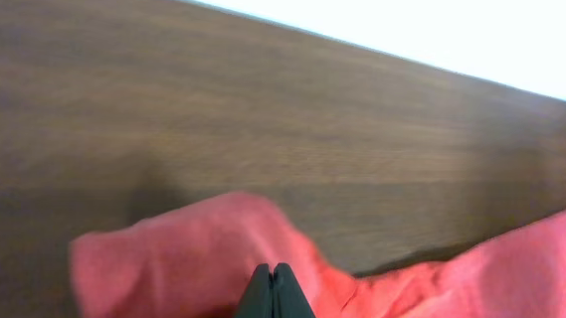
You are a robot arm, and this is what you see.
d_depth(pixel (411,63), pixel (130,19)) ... 6.1 inches
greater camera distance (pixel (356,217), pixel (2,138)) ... pixel (356,217)
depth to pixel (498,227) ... 12.7 inches
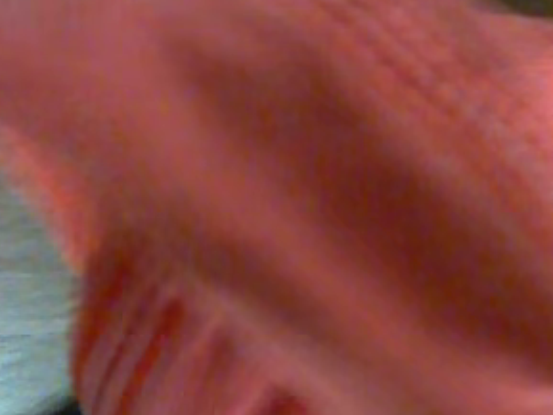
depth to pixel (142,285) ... 3.2 inches
